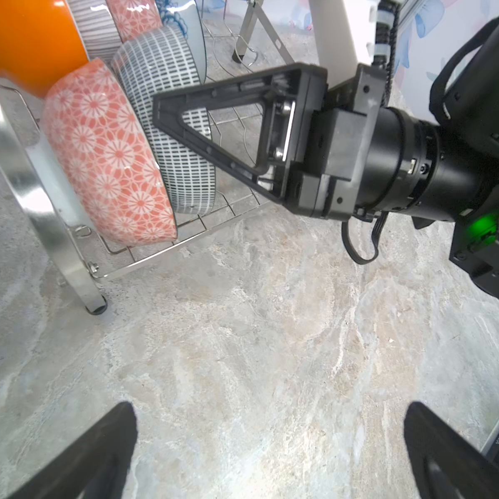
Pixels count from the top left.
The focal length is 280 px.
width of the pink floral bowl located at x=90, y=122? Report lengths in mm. 47 millimeters.
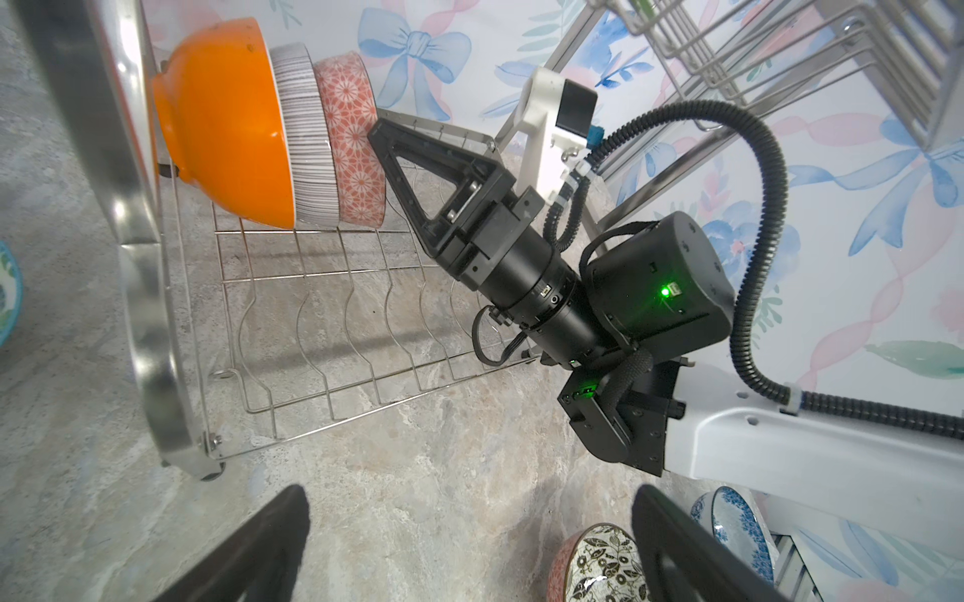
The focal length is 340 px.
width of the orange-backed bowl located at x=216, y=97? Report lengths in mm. 67 millimeters.
